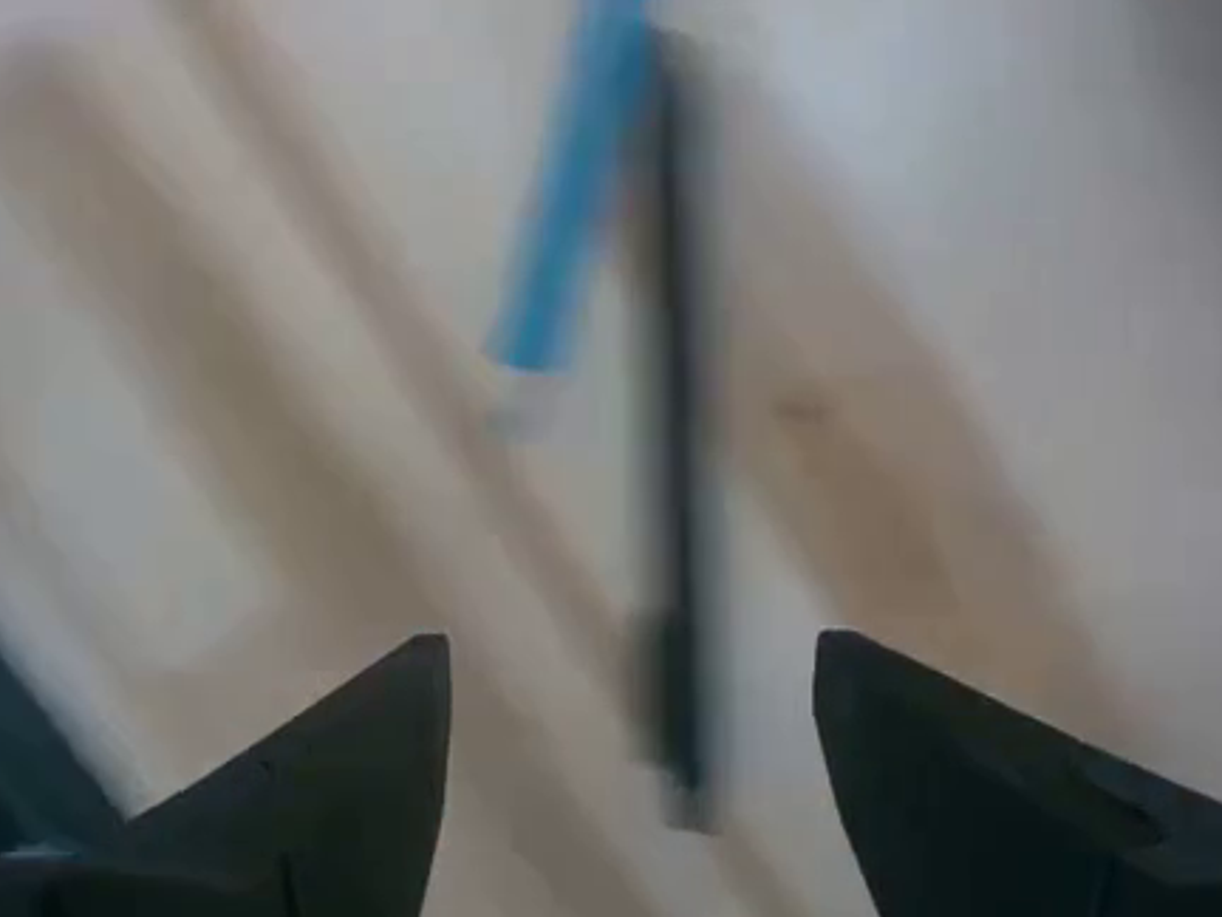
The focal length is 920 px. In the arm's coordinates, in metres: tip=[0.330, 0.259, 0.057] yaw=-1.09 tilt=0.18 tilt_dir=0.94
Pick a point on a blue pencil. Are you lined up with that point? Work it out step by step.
Blue pencil: pixel (581, 176)
Where the gripper would land: (630, 531)
Error right in the picture ~ -0.010 m
Error up in the picture ~ 0.065 m
Picture right, in the arm's axes = (cos(yaw), sin(yaw)) = (cos(-1.09), sin(-1.09)) = (0.462, -0.887)
Picture up, in the arm's axes = (-sin(yaw), cos(yaw)) = (0.887, 0.462)
Move = error right * picture right + error up * picture up = -0.010 * (0.462, -0.887) + 0.065 * (0.887, 0.462) = (0.053, 0.039) m
New position = tip + move = (0.330, 0.259) + (0.053, 0.039) = (0.383, 0.298) m
Distance to move = sqrt(0.053**2 + 0.039**2) = 0.066 m
Lined up (within 0.02 m)? 0.066 >= 0.02, so no
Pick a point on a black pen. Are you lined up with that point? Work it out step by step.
Black pen: pixel (677, 417)
Where the gripper would land: (630, 531)
Error right in the picture ~ 0.008 m
Error up in the picture ~ 0.022 m
Picture right, in the arm's axes = (cos(yaw), sin(yaw)) = (cos(-1.09), sin(-1.09)) = (0.462, -0.887)
Picture up, in the arm's axes = (-sin(yaw), cos(yaw)) = (0.887, 0.462)
Move = error right * picture right + error up * picture up = 0.008 * (0.462, -0.887) + 0.022 * (0.887, 0.462) = (0.023, 0.003) m
New position = tip + move = (0.330, 0.259) + (0.023, 0.003) = (0.353, 0.262) m
Distance to move = sqrt(0.023**2 + 0.003**2) = 0.023 m
Lined up (within 0.02 m)? 0.023 >= 0.02, so no
